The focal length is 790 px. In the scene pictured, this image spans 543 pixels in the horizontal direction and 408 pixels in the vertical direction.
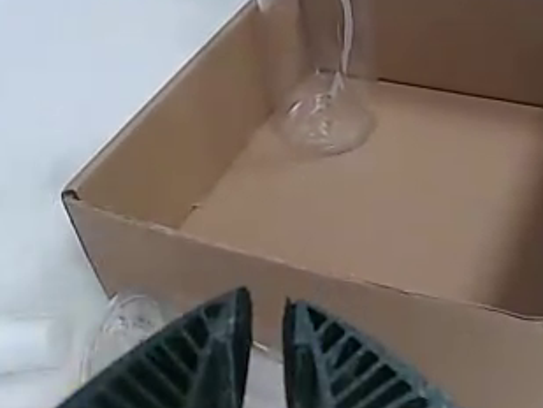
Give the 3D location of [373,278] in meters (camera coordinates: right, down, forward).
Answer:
(0.038, 0.028, 0.294)

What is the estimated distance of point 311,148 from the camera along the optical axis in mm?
348

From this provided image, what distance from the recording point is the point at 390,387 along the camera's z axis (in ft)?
0.37

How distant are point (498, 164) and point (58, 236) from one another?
184 mm

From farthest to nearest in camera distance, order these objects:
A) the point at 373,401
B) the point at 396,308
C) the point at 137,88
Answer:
1. the point at 137,88
2. the point at 396,308
3. the point at 373,401

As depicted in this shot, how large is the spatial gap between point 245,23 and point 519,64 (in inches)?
4.65

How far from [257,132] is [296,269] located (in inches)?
5.91

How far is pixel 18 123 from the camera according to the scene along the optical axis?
393 millimetres

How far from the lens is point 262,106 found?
1.202 feet

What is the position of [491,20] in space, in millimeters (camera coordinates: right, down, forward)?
(91, -76, 326)

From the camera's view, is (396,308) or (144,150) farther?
(144,150)

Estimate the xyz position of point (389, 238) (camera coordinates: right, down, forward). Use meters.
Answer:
(0.045, 0.013, 0.303)

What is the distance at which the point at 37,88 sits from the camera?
16.31 inches

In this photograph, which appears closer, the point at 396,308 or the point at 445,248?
the point at 396,308

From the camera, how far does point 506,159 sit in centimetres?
32.6

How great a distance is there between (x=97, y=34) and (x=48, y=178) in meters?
0.12

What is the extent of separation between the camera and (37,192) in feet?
1.16

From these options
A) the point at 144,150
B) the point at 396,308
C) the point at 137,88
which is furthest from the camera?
the point at 137,88

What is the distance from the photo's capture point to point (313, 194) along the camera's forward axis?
32.9cm

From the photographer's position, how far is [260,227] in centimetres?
32.0

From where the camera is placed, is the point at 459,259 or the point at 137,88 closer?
the point at 459,259

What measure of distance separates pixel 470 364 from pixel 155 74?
255 millimetres

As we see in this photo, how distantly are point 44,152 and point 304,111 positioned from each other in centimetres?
12.3
